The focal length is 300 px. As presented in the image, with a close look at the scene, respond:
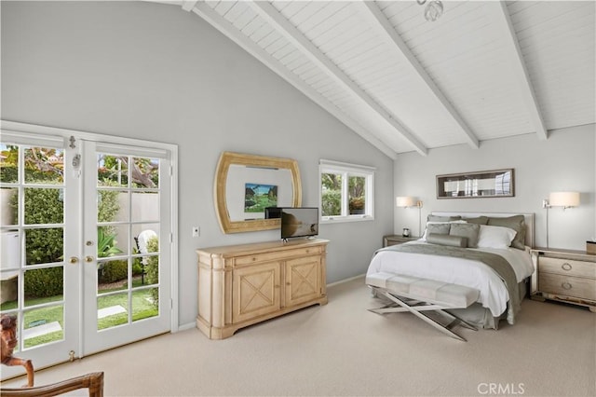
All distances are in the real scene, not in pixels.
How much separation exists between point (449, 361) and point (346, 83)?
3.38m

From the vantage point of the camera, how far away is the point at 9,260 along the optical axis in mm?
2400

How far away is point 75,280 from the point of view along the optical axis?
268cm

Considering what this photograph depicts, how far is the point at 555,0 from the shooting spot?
106 inches

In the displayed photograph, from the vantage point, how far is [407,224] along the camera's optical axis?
6.20 m

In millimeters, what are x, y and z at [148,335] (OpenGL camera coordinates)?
(-1539, -1404, -3082)

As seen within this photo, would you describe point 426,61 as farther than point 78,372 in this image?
Yes

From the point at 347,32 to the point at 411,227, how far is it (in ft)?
13.5

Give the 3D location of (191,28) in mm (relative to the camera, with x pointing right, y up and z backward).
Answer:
(-1209, 1927, -3395)

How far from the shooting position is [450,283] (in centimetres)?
339

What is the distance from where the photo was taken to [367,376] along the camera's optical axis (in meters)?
2.41

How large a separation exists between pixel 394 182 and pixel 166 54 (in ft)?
16.0

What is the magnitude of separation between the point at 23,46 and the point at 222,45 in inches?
74.5

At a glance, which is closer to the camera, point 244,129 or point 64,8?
point 64,8

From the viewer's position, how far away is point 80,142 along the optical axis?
8.84 ft

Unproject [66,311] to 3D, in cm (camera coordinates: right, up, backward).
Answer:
(-204, -100, -263)

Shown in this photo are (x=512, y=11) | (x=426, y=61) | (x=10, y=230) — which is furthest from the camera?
(x=426, y=61)

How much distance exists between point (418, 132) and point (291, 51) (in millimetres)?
2799

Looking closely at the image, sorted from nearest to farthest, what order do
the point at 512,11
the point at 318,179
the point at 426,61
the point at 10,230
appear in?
the point at 10,230, the point at 512,11, the point at 426,61, the point at 318,179

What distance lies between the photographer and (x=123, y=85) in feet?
9.60

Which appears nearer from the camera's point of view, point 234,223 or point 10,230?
point 10,230

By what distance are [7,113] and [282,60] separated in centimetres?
296

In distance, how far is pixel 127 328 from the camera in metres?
2.96
